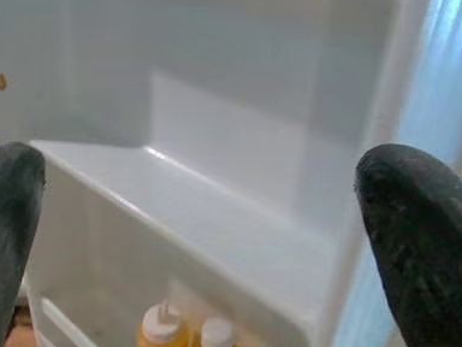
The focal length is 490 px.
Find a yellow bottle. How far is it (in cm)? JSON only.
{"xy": [164, 339], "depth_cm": 46.7}
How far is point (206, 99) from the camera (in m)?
0.368
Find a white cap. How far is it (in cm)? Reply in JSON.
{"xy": [218, 339], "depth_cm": 43.8}
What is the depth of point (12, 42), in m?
0.419
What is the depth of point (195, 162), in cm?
40.2
